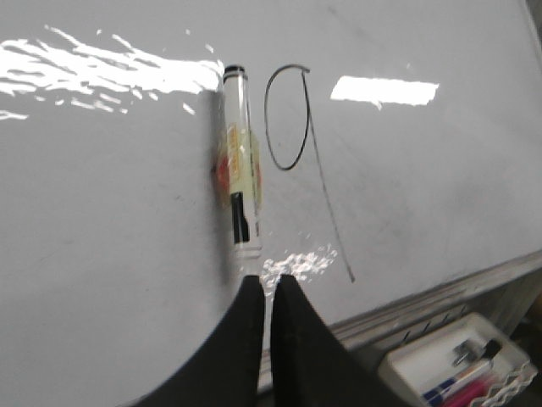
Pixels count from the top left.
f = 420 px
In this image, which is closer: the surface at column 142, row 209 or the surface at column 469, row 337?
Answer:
The surface at column 142, row 209 is closest.
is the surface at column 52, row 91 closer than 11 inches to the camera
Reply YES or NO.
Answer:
YES.
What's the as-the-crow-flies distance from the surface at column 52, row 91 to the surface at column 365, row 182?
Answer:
Close to 8.4 inches.
